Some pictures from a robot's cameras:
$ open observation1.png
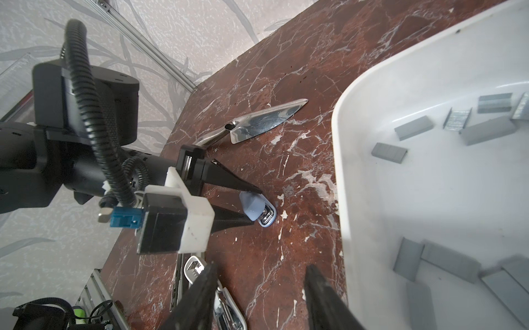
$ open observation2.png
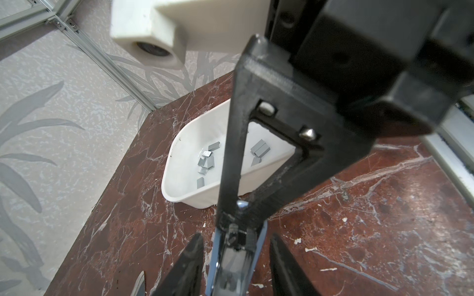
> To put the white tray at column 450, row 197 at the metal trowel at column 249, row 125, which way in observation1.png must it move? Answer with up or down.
up
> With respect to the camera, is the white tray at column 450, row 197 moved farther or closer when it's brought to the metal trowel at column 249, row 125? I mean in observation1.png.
farther
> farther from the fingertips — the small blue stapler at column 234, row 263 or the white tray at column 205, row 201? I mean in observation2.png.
white tray
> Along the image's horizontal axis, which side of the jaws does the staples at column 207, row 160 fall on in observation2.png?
left
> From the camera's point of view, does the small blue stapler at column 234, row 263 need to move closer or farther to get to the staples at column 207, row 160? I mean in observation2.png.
farther
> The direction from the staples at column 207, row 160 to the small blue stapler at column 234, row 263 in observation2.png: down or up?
down
